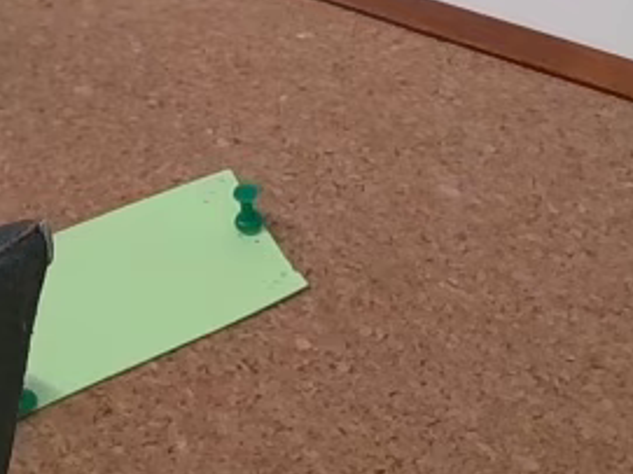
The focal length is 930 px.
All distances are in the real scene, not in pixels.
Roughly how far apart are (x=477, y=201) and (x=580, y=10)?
11.9 centimetres

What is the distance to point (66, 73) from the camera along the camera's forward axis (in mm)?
294

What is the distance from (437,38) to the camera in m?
0.30

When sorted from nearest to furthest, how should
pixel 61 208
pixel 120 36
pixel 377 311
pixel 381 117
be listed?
pixel 377 311 → pixel 61 208 → pixel 381 117 → pixel 120 36

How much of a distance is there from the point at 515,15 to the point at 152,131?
5.56 inches

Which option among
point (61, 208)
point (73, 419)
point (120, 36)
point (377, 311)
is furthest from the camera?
point (120, 36)

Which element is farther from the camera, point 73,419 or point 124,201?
point 124,201

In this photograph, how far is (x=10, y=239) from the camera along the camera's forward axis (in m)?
0.09

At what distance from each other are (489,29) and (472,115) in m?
0.04

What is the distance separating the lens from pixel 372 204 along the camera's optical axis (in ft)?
0.82

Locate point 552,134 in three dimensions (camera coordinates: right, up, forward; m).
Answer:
(0.069, 0.030, 0.269)

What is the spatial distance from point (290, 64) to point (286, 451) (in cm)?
13.9

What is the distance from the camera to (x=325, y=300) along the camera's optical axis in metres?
0.23

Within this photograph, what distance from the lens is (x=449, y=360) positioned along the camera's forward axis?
216mm

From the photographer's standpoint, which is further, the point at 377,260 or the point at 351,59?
the point at 351,59

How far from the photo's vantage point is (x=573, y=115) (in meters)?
0.28

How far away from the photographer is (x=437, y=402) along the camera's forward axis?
208mm

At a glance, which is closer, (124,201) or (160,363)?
(160,363)

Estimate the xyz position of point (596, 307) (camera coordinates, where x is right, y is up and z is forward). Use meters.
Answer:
(0.067, -0.017, 0.226)

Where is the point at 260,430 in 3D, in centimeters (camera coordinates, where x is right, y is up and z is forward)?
(-1.3, -4.2, 20.4)

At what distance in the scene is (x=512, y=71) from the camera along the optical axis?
0.952 feet

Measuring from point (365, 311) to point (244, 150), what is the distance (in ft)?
0.22
